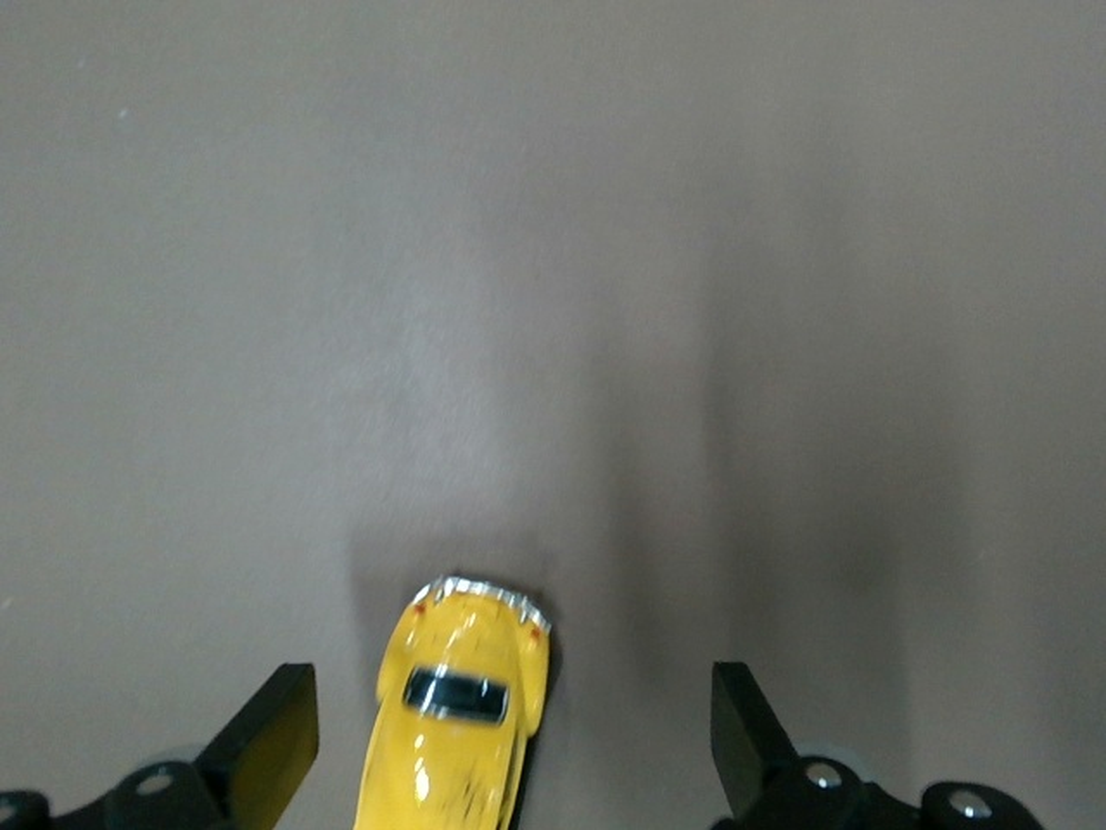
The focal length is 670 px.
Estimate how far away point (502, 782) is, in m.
0.17
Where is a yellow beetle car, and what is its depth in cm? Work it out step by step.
Location: (453, 709)
Edges: (379, 698), (538, 723)
Apparent size = √((538 − 379)² + (723 − 698)²) = 161 px
Physical size ≈ 4.2 cm
Depth = focal length × physical size ÷ apparent size = 670 × 4.2 ÷ 161 = 17.5 cm
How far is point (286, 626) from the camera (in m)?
0.20
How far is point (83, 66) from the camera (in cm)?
19.5
